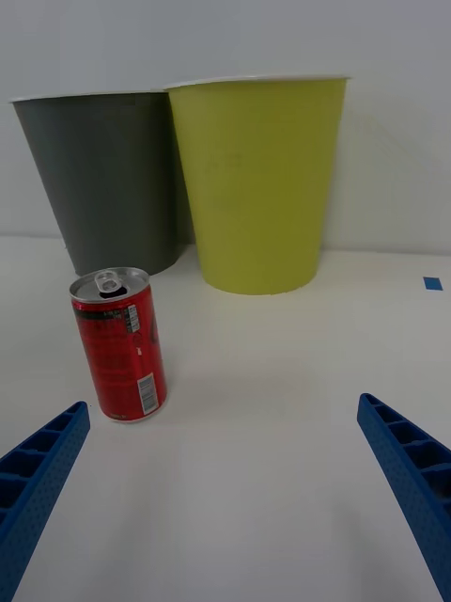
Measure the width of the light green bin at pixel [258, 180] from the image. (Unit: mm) Best guess: 164 mm.
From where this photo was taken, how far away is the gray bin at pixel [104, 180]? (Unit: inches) Estimated at 17.1 in.
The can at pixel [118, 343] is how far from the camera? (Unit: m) Maybe 0.237 m.
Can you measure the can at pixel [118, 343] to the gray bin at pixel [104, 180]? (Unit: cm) About 27.3 cm, straight-line.
